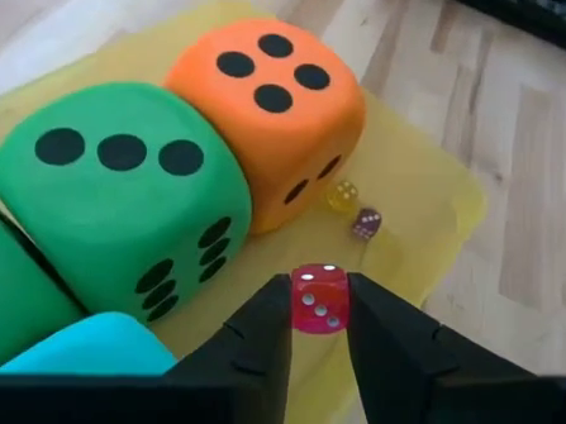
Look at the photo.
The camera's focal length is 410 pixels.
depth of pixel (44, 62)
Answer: That's 265 millimeters.
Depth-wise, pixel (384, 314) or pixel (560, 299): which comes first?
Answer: Pixel (384, 314) is closer.
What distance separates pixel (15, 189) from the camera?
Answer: Close to 136 millimeters.
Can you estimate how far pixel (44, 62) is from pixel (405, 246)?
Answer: About 260 millimeters, straight-line.
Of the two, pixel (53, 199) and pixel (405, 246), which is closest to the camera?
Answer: Pixel (53, 199) is nearer.
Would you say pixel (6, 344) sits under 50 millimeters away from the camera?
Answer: Nope
